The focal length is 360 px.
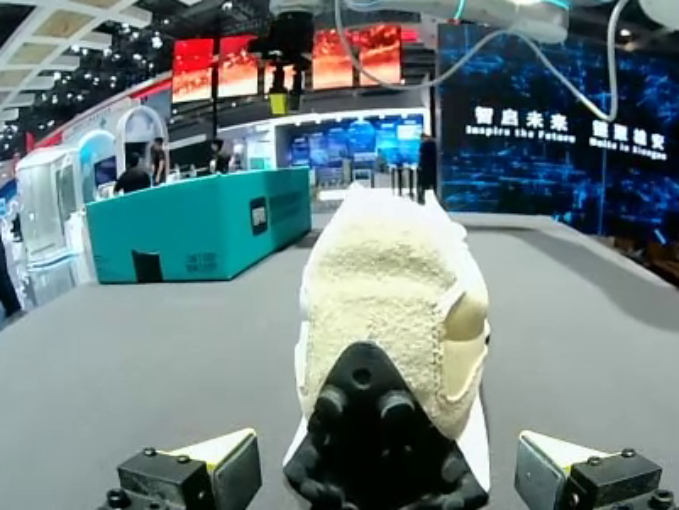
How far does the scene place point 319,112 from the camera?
198.16 inches

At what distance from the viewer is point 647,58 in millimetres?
1716

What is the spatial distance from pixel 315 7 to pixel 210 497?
66.1cm

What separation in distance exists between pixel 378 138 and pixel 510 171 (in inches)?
118.15

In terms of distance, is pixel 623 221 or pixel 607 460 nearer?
pixel 607 460

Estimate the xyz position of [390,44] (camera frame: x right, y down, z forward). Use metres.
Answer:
(0.596, -3.148, 4.637)

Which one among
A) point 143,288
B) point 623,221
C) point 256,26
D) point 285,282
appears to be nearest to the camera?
point 285,282

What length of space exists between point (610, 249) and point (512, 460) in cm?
56.3

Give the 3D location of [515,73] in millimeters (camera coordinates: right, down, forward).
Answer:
(1091, -1265, 1967)

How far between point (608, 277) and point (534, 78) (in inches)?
86.51

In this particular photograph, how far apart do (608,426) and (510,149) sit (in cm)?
234.5

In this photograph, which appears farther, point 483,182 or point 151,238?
point 483,182

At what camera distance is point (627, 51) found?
1.74 meters

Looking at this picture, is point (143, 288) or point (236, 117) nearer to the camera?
point (143, 288)

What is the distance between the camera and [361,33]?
15.266 ft

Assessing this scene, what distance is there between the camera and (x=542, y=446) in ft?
0.27

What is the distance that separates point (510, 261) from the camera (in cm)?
46.3

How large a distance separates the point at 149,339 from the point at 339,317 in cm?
28.6

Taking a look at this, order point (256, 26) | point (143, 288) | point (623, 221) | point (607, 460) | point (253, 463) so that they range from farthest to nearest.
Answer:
point (256, 26)
point (623, 221)
point (143, 288)
point (253, 463)
point (607, 460)

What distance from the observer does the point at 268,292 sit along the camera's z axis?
414 millimetres

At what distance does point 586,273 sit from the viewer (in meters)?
0.40

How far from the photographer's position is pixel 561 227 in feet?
2.36

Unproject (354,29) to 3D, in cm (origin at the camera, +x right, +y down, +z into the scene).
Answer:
(6.5, -342.6, 465.6)
